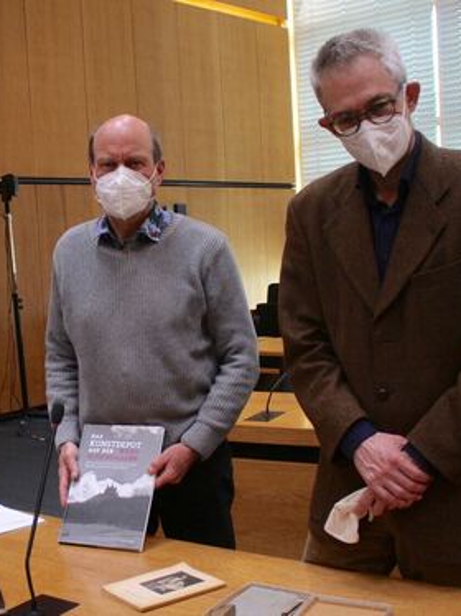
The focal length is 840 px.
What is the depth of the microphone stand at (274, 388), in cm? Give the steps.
Endpoints: (284, 371), (250, 421)
Physical span ≈ 24.4 cm
Span in the image = √((284 - 250)² + (421 - 371)²) = 60 px
Depth = focal length · physical span / span in the image = 840 · 24.4 / 60 = 341.6 cm
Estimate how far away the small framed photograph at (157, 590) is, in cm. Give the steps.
Endpoints: (103, 589), (225, 583)
Physical span ≈ 22.9 cm
Span in the image = √((225 - 103)² + (589 - 583)²) = 122 px
Depth = focal length · physical span / span in the image = 840 · 22.9 / 122 = 157.7 cm
